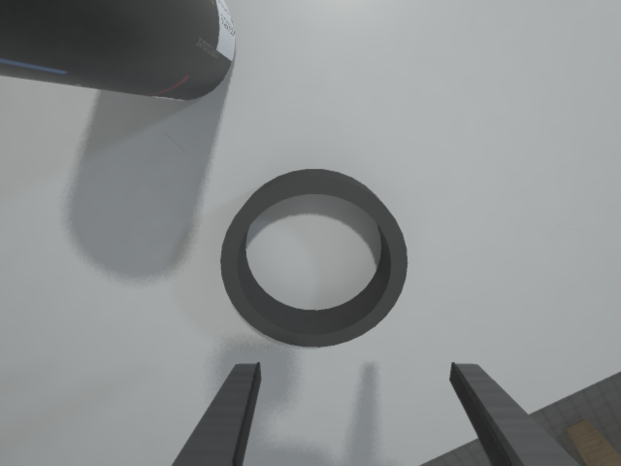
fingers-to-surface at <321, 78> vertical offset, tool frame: up: 0.089 m
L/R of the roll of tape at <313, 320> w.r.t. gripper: left
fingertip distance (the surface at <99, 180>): 0.160 m
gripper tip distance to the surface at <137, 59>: 0.102 m
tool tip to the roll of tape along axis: 0.082 m
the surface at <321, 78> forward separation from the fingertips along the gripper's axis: 0.093 m
